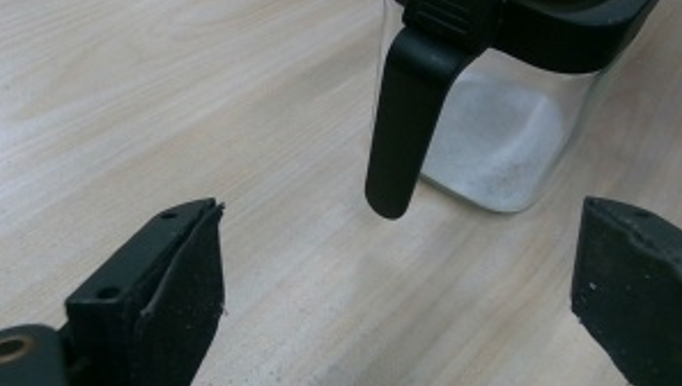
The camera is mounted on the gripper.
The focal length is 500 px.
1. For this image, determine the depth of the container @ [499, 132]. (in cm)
About 15.5 cm
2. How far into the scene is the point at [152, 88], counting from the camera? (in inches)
About 8.6 in
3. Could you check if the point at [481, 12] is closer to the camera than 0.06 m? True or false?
False
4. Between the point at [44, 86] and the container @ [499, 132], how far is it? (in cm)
About 18.9 cm
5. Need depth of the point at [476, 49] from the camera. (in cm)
About 12.1 cm
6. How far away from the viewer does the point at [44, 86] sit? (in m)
About 0.217 m
